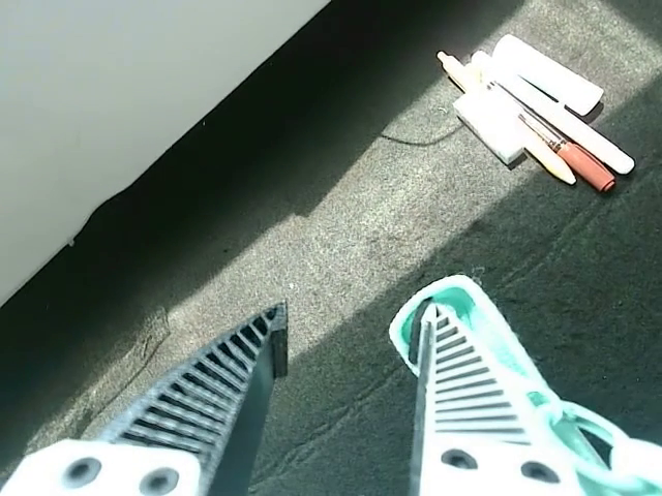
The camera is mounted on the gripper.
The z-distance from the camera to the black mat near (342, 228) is 33.4 centimeters.
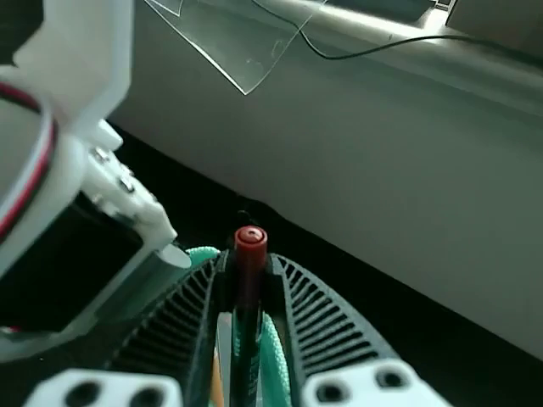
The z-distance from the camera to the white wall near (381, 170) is 43.5 centimeters.
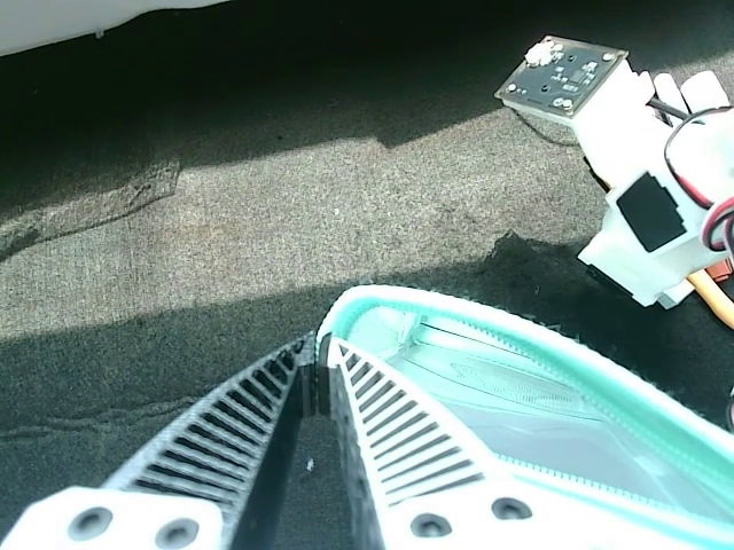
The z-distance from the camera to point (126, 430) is 25.9 centimeters.
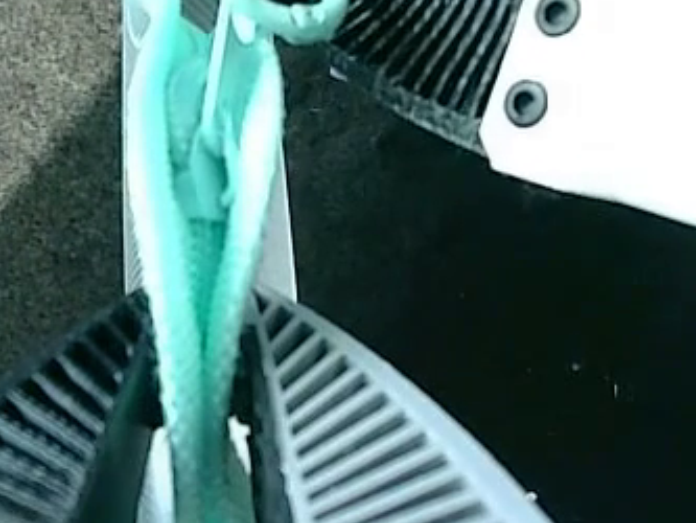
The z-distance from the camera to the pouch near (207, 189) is 12.7 centimeters.
